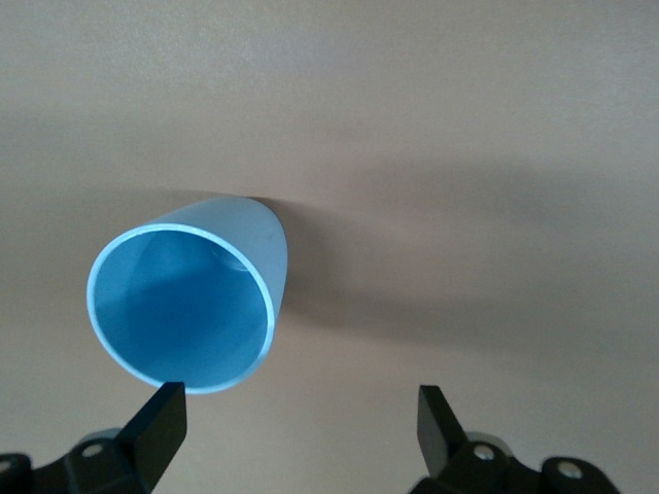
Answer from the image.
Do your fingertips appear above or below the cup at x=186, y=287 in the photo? Below.
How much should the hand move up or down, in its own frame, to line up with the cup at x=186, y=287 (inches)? Up by 1.1 in.
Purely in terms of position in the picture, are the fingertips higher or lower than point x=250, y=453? Higher.
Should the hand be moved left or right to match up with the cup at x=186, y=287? Left.
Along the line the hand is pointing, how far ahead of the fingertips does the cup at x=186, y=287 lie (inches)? 3.0 in.
